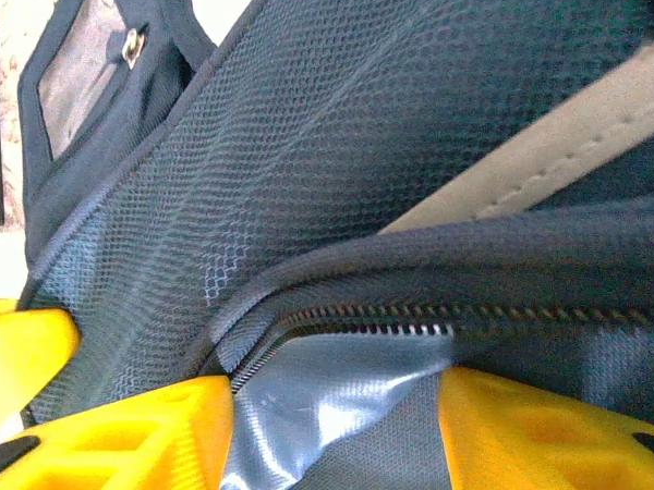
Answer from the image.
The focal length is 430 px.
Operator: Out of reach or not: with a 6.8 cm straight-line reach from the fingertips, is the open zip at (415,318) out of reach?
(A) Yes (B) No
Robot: (B) No
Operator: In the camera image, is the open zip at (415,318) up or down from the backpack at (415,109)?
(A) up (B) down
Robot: (B) down
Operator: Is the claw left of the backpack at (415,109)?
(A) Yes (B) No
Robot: (A) Yes
